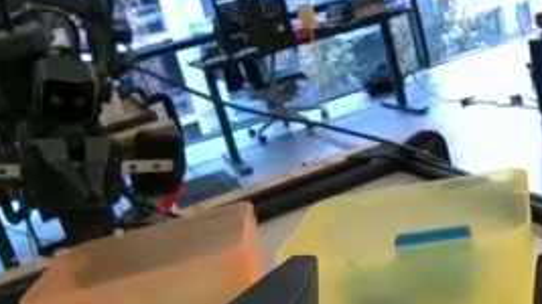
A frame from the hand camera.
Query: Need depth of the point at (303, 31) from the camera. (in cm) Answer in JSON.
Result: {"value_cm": 475}
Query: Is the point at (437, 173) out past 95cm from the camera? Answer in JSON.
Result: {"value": false}
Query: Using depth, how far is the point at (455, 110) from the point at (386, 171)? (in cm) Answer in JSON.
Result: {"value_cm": 401}
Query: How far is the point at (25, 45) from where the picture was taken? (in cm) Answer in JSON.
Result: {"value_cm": 58}
